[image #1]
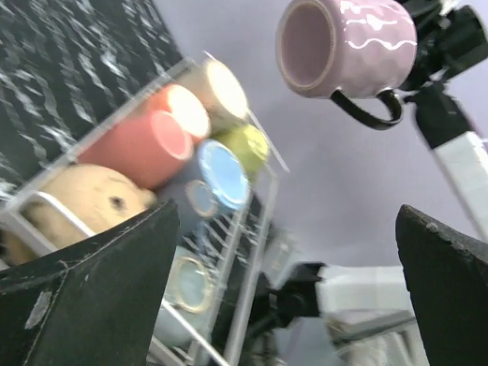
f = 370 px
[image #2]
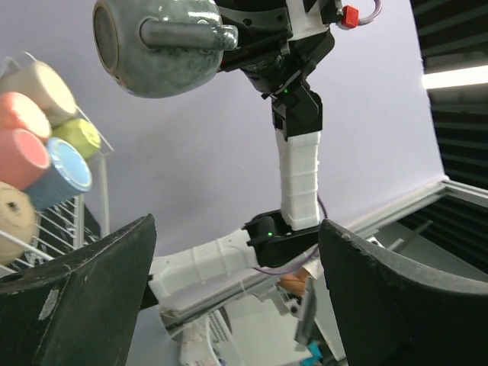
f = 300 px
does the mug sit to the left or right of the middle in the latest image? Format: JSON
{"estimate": "left"}
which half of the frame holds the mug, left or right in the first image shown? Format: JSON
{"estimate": "right"}
